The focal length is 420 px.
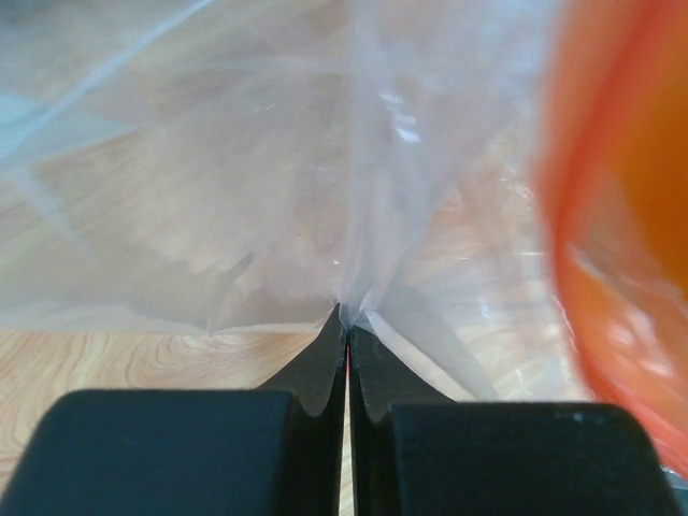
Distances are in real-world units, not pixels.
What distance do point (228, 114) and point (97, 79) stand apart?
0.057 m

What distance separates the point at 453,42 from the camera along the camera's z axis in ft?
0.673

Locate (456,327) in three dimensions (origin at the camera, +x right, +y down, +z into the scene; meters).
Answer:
(0.053, 0.033, 0.211)

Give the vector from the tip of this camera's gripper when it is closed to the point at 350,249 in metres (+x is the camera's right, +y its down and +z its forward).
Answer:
(0.001, -0.026, 0.053)

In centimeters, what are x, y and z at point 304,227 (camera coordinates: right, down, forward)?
(-2.2, -1.6, 19.8)

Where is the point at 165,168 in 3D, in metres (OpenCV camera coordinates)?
(-0.084, -0.042, 0.187)

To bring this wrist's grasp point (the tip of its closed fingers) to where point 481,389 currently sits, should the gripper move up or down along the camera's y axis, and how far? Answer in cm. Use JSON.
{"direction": "down", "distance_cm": 4.6}

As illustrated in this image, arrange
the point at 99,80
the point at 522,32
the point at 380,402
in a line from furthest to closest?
the point at 522,32 > the point at 99,80 > the point at 380,402

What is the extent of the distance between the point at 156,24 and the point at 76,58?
37mm

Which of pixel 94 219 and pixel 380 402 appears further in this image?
pixel 94 219

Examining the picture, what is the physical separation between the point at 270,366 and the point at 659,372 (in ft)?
0.679

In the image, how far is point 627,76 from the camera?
21.6 centimetres

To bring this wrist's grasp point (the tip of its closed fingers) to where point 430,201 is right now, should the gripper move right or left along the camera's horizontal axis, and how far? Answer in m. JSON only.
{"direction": "right", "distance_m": 0.040}

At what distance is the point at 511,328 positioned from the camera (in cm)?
21.7

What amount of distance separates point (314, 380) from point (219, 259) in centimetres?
12.4

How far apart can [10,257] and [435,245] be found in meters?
0.192

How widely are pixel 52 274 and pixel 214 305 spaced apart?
71mm

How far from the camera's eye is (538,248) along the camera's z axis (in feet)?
0.711

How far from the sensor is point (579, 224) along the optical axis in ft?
0.717

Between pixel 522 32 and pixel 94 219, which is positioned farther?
pixel 522 32

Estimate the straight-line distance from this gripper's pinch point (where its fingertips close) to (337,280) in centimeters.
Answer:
5.4

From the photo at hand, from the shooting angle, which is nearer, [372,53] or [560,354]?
[372,53]

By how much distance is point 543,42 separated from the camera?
0.696 feet

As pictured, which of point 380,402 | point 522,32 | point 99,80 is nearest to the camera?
point 380,402

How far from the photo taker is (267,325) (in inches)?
7.77

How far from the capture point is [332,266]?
0.658ft

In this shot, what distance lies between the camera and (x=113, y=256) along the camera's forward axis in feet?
0.609
